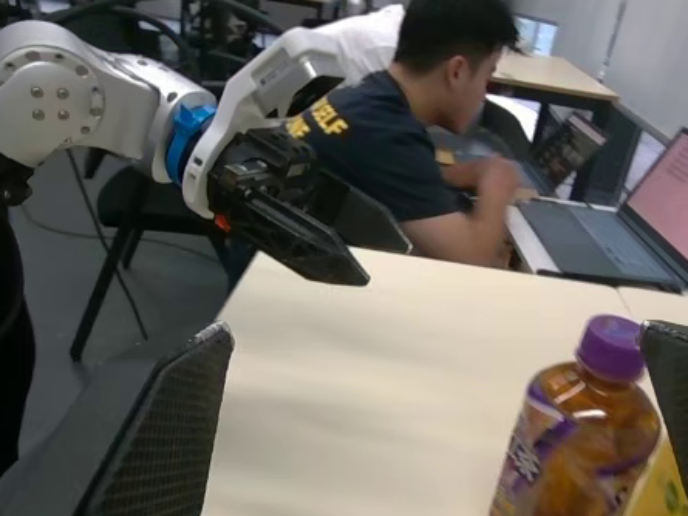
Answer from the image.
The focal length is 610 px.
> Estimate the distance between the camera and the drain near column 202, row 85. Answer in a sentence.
I can't tell, because I don't see any drain.
> Distance of the spot at column 466, row 71 relative to the purple-capped bottle near column 571, row 465? Answer in a sentence.
The direct distance between the purple-capped bottle near column 571, row 465 and the spot at column 466, row 71 works out to 795 millimeters.
